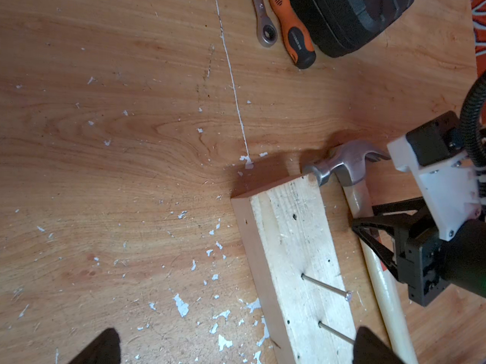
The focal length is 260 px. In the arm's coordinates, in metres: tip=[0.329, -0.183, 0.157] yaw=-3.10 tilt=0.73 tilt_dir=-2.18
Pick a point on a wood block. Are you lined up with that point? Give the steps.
Wood block: at (281, 212)
Where the gripper would land if it went straight down: (160, 274)
Gap right in the image ≈ 0.096 m
Gap up in the image ≈ 0.048 m
Image right, in the arm's axes = (cos(yaw), sin(yaw)) = (cos(-3.10), sin(-3.10)) = (-0.999, -0.042)
Image up, in the arm's axes = (-sin(yaw), cos(yaw)) = (0.042, -0.999)
Move = gap right · image right + gap up · image up = 0.096 · (-0.999, -0.042) + 0.048 · (0.042, -0.999) = (-0.094, -0.052) m
New position = tip + move = (0.329, -0.183) + (-0.094, -0.052) = (0.235, -0.235) m
Length of the move = √((-0.094)² + (-0.052)²) = 0.107 m
Lined up (within 0.02 m)? 0.107 ≥ 0.02, so no
